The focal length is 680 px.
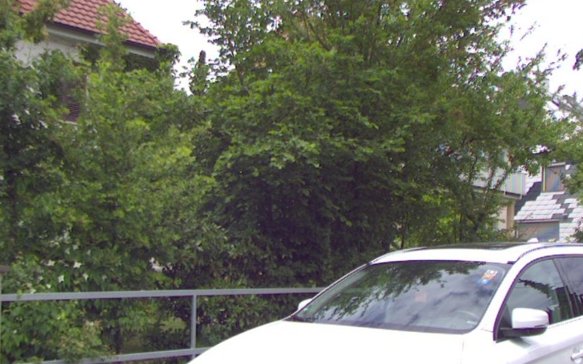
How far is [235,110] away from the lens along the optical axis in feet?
28.0

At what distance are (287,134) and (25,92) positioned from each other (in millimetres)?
2912

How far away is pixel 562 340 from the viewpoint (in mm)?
4310

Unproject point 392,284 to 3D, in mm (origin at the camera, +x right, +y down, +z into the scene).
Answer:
(829, 831, 5762)

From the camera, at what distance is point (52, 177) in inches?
284

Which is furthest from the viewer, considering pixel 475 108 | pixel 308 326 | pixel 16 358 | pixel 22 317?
pixel 475 108

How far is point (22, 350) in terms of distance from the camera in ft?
20.5

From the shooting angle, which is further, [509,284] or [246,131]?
[246,131]

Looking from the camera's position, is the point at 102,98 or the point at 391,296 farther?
the point at 102,98

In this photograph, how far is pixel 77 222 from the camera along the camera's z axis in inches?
280

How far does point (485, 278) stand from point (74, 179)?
178 inches

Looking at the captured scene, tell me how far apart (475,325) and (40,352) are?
427 centimetres

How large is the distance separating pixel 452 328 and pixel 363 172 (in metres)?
5.93

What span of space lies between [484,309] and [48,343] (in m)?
4.21

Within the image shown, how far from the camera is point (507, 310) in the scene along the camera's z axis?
5.04 meters

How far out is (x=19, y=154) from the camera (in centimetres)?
672

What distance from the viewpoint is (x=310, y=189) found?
9137 mm

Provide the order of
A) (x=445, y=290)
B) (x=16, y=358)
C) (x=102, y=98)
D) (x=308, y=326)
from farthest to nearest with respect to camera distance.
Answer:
(x=102, y=98), (x=16, y=358), (x=445, y=290), (x=308, y=326)

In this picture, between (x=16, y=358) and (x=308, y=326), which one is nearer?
(x=308, y=326)

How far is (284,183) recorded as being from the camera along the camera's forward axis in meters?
9.01

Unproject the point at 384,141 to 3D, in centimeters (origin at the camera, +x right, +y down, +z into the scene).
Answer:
(108, -45, 836)

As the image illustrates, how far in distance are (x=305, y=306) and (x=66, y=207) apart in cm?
308

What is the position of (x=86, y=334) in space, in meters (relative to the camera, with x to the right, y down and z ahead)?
(-2.02, 1.44, 6.41)
